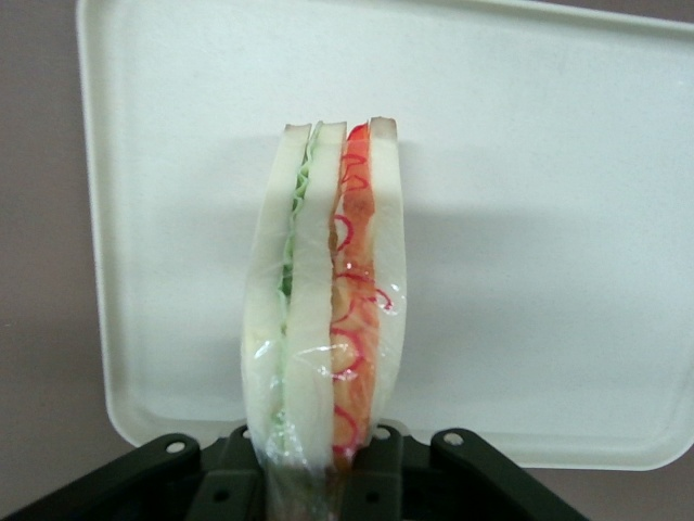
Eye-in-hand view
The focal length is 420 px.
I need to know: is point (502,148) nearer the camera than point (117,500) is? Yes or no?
no

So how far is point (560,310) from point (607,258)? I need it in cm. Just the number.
4.1

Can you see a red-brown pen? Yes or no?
no

